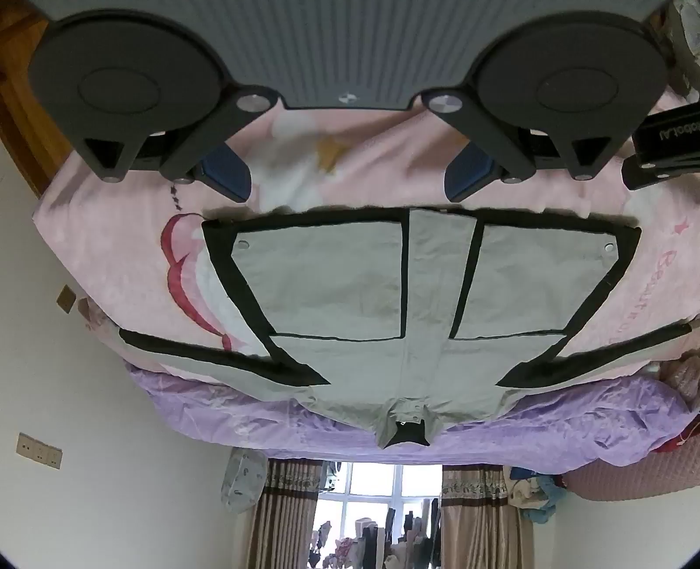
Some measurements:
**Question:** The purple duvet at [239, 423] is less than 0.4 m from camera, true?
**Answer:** no

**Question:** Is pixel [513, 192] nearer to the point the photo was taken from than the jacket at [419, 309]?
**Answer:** yes

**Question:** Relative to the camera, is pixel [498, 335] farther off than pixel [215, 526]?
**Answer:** no

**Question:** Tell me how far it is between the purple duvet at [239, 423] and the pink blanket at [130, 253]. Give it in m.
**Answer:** My estimate is 0.733 m.

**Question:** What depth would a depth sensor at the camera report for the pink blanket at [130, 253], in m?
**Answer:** I'd say 0.403 m.

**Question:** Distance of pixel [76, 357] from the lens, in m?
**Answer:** Approximately 1.045 m.

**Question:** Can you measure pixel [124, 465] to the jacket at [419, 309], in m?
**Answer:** About 1.795 m apart.

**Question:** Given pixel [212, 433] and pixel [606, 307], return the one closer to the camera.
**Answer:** Going with pixel [606, 307].

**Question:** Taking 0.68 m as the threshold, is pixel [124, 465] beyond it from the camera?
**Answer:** yes

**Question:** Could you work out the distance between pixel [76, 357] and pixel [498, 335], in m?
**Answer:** About 1.586 m, straight-line.

